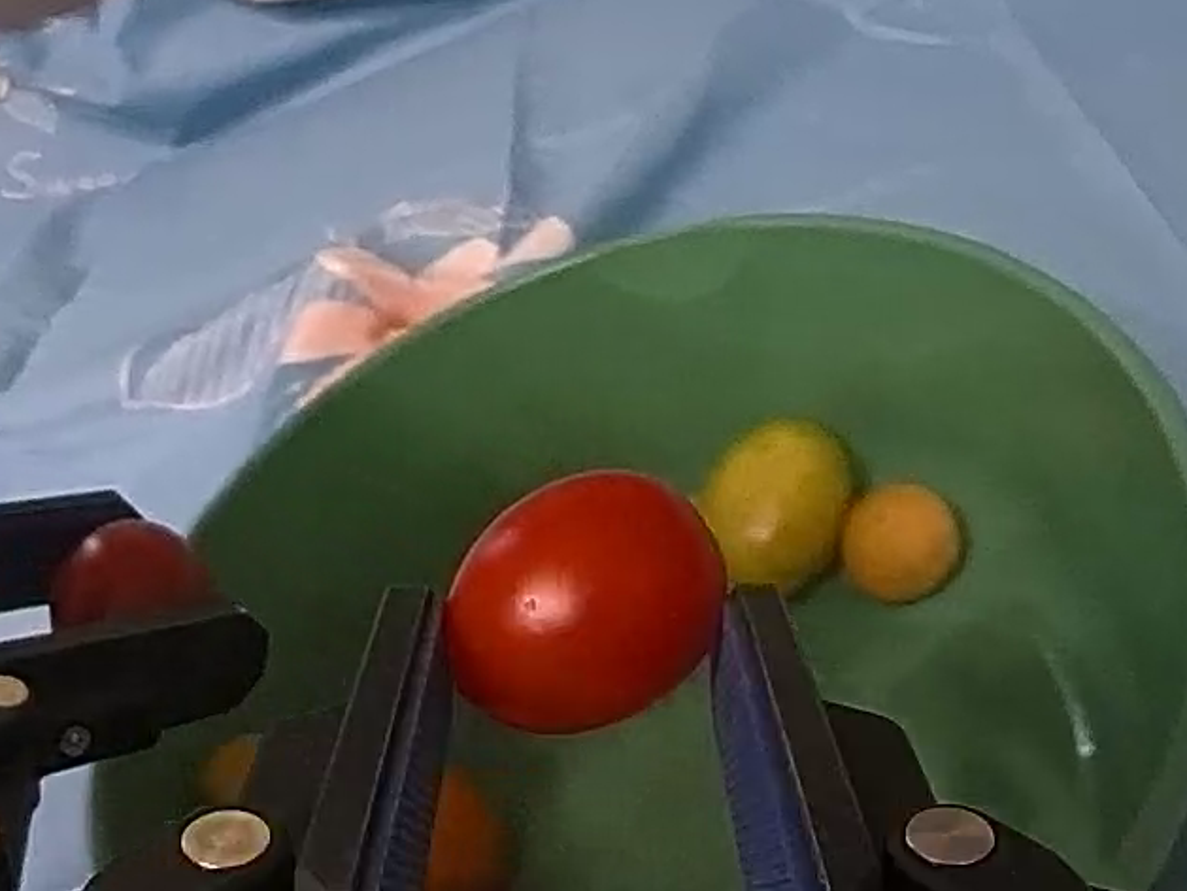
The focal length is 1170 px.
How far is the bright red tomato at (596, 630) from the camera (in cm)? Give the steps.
True size ≈ 2.5 cm
Edges: (516, 503), (646, 709)
Size in the image = sqrt((646 - 516)^2 + (709 - 503)^2) = 244 px
Depth = focal length * true size / size in the image = 1170 * 2.5 / 244 = 12.0 cm
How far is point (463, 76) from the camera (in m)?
0.562
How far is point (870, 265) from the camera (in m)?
0.241
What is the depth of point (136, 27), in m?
0.605
